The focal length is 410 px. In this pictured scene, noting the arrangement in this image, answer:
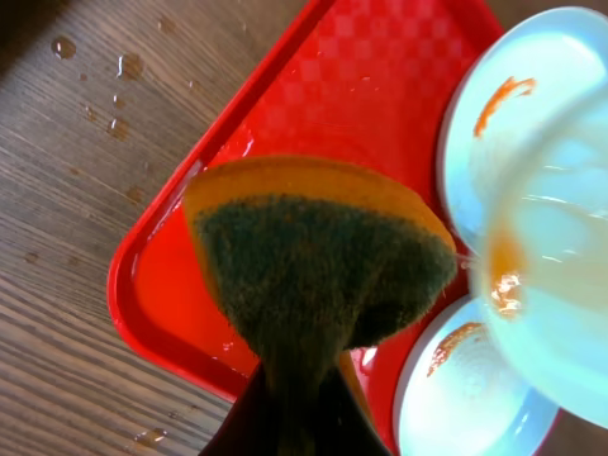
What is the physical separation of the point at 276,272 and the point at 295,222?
0.011m

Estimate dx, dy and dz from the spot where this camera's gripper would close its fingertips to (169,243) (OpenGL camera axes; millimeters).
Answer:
(-72, 25, -129)

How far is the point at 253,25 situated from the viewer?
228 mm

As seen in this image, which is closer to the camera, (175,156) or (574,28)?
(175,156)

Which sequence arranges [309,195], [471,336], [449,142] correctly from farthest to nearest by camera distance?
[471,336] > [449,142] > [309,195]

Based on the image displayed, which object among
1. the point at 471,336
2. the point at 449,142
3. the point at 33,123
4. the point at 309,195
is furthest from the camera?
the point at 471,336

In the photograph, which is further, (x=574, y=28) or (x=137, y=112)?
(x=574, y=28)

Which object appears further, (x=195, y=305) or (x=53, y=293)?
(x=195, y=305)

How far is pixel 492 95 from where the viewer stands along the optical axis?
28.7 centimetres

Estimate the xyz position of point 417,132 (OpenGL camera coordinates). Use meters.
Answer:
(0.077, 0.065, -0.281)

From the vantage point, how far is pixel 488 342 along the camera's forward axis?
1.128 ft

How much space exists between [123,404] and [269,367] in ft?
0.640

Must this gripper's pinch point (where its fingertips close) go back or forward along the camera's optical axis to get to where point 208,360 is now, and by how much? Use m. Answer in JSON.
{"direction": "forward", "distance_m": 0.150}

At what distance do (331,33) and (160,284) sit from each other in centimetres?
17.6

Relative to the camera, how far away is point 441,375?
32.6cm

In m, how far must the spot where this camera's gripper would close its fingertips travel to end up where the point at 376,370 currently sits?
0.226

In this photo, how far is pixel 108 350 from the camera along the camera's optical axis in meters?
0.223

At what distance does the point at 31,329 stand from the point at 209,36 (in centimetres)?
17.8

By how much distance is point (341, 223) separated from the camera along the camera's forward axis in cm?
8.2

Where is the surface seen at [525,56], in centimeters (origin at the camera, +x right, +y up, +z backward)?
(15.3, 11.9, -28.4)

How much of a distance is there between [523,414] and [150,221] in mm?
372

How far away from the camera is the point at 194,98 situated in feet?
0.723

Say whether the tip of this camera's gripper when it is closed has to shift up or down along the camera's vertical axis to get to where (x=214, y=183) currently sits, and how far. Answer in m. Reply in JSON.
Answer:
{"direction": "up", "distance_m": 0.044}

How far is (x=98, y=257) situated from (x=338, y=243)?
0.574 ft

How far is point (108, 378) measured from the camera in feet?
0.738

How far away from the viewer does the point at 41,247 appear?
202 mm

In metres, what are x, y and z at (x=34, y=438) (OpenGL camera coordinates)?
(-0.143, -0.112, -0.215)
